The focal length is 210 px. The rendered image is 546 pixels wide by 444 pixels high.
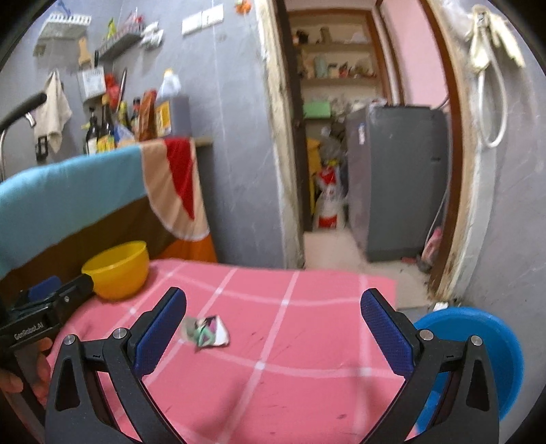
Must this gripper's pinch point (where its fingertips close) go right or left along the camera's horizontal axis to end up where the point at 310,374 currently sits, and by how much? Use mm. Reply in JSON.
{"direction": "right", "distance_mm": 34}

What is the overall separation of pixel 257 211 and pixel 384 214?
0.642 metres

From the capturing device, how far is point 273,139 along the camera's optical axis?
57.7cm

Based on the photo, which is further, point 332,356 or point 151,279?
point 151,279

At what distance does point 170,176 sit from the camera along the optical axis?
432 mm

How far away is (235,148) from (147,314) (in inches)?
23.72

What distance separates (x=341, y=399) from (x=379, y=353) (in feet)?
0.194

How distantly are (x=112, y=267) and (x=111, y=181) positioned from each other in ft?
0.510

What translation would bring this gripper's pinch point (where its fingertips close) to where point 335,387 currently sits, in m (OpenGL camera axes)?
(0.053, -0.098, -0.002)

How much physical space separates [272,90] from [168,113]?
0.303 m

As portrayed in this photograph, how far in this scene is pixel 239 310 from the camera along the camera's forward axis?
0.254 metres

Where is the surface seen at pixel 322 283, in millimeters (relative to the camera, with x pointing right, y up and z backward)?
(71, -78, -278)

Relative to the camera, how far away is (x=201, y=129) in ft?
1.965

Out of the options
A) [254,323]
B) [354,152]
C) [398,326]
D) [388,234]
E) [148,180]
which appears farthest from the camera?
[354,152]

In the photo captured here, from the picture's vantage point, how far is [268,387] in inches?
5.84

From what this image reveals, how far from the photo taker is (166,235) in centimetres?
45.2

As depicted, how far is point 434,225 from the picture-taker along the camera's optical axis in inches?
33.93

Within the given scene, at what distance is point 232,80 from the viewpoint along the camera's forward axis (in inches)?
20.31

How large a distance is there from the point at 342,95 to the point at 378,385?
189.7 cm

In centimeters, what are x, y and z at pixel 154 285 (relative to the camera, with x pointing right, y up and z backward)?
(-19.1, -9.4, -29.7)

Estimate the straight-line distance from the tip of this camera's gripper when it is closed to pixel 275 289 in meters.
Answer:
0.163

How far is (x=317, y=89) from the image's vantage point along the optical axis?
1.471m

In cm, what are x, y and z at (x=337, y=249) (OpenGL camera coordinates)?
(40.9, -13.2, -124.1)

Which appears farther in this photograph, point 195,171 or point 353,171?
point 353,171

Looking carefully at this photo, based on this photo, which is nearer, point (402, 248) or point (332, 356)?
point (332, 356)

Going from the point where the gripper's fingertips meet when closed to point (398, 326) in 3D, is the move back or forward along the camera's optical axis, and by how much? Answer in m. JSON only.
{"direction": "back", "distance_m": 0.062}

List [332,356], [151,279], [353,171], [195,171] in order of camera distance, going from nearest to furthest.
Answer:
[332,356]
[151,279]
[195,171]
[353,171]
